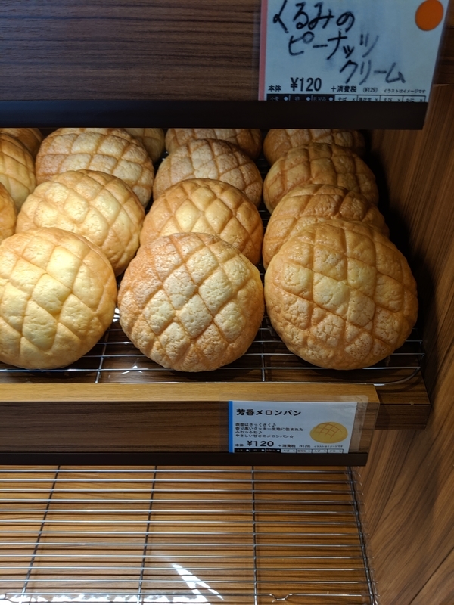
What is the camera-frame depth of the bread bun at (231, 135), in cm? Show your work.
Edge pixels: (165, 141), (262, 144)
True size across the line of sight ≈ 10.9 cm
Size in the image = √((262 − 165)² + (144 − 141)²) = 97 px
Focal length ≈ 470 px
Depth = focal length × true size ÷ size in the image = 470 × 10.9 ÷ 97 = 52.8 cm
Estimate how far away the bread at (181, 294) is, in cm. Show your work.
Edge pixels: (117, 302), (264, 302)
True size across the line of sight ≈ 11.0 cm
Size in the image = 264 − 117 = 147 px
Depth = focal length × true size ÷ size in the image = 470 × 11.0 ÷ 147 = 35.2 cm
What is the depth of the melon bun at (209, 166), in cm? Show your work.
Edge pixels: (156, 174), (262, 180)
True size across the line of sight ≈ 10.6 cm
Size in the image = √((262 − 156)² + (180 − 174)²) = 106 px
Depth = focal length × true size ÷ size in the image = 470 × 10.6 ÷ 106 = 47.0 cm
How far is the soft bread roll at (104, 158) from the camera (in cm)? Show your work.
Edge pixels: (37, 152), (154, 178)
True size across the line of sight ≈ 11.2 cm
Size in the image = √((154 − 37)² + (178 − 152)²) = 120 px
Depth = focal length × true size ÷ size in the image = 470 × 11.2 ÷ 120 = 43.9 cm
